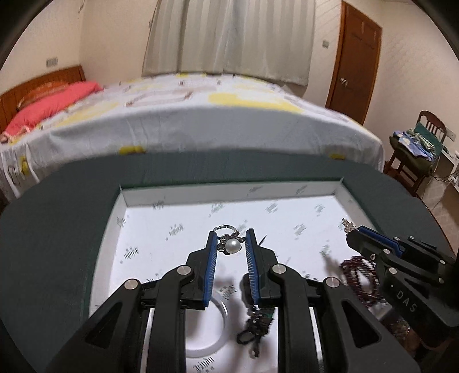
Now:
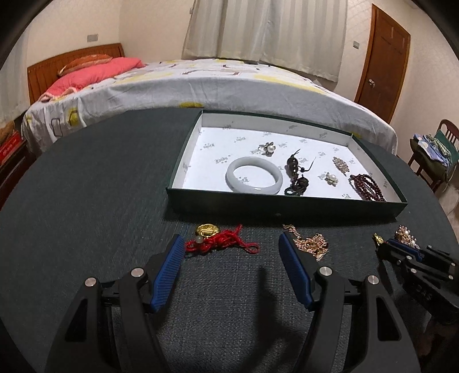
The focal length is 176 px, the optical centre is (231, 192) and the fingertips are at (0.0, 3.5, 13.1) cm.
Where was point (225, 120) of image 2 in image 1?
[154, 196]
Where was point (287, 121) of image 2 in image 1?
[246, 184]
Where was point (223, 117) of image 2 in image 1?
[150, 193]
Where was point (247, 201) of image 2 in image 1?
out of view
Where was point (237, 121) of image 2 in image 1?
[171, 195]
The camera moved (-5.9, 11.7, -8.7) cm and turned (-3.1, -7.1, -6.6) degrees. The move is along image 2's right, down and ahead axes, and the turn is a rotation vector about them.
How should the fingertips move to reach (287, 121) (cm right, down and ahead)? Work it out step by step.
Same point in image 1: (246, 184)
Lens distortion: too large to triangulate
Estimated depth ≈ 30.6 cm
Right of the camera ≈ 10.8 cm
Down from the camera ≈ -13.6 cm
From the fingertips = (right, down, depth) - fingertips = (10.8, -13.6, 30.6) - (0.0, 3.5, 13.1) = (10.8, -17.1, 17.5) cm
Between the fingers? no
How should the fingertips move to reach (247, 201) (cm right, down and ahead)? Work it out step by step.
Same point in image 1: out of view, so can't triangulate
Estimated depth ≈ 15.4 cm
Right of the camera = (x - centre x) × depth / focal length = (247 - 231) × 15.4 / 176 = 1.4 cm
Down from the camera = (y - centre y) × depth / focal length = (201 - 192) × 15.4 / 176 = 0.8 cm
From the fingertips = (right, down, depth) - fingertips = (1.4, 0.8, 15.4) - (0.0, 3.5, 13.1) = (1.4, -2.7, 2.3) cm
Between the fingers? no
